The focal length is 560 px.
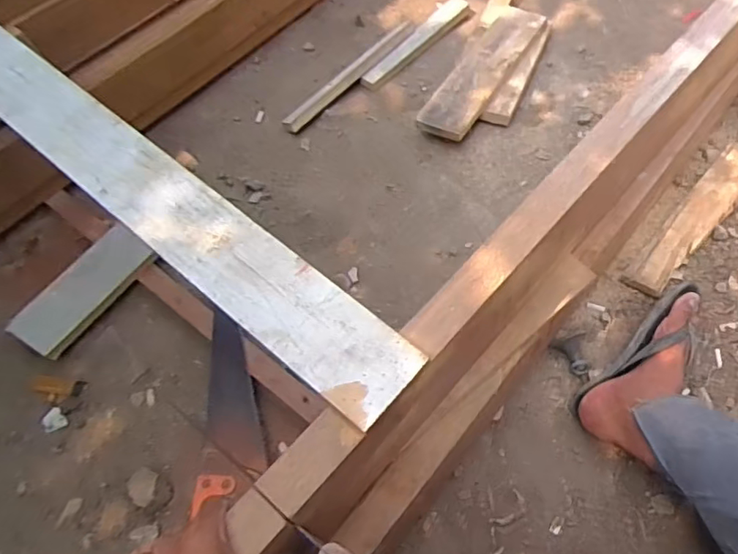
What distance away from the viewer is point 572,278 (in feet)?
2.240

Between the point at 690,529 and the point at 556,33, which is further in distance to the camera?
the point at 556,33

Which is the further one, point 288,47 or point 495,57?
point 288,47

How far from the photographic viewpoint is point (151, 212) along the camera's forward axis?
2.107 ft

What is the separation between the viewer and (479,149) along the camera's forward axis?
1013mm

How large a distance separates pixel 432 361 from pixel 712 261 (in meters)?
0.577

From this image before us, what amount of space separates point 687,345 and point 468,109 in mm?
552

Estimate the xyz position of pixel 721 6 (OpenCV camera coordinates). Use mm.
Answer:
(477, -364, 705)

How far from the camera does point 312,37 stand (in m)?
1.174

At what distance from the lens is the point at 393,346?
529 millimetres

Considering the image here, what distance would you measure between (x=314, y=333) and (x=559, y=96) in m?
0.753

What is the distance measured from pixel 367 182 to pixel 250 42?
1.184ft

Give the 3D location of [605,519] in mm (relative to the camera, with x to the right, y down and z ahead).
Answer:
(312, 320, 680)

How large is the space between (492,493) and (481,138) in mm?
620

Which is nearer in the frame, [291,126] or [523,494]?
[523,494]

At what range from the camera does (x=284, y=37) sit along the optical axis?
1.184 meters

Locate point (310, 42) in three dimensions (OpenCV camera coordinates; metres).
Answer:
(-0.100, -0.457, 1.170)

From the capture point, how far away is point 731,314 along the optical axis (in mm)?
769

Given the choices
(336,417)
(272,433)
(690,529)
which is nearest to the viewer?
(336,417)

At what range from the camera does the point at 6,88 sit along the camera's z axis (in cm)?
73.4

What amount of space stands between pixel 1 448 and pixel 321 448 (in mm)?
554

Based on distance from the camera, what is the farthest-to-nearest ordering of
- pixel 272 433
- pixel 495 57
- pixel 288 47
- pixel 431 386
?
pixel 288 47 → pixel 495 57 → pixel 272 433 → pixel 431 386

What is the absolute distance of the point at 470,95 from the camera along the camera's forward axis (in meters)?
1.010
